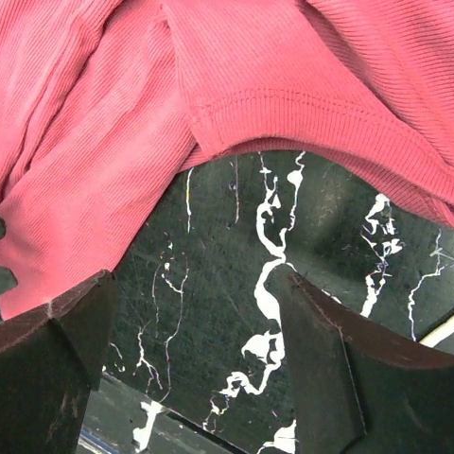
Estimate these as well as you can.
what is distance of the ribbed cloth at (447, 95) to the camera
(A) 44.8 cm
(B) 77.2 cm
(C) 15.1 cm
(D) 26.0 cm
(C)
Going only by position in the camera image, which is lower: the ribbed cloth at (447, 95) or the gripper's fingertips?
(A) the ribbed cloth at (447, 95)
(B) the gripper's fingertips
(B)
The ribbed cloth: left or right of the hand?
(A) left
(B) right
(B)
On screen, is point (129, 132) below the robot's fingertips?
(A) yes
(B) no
(B)
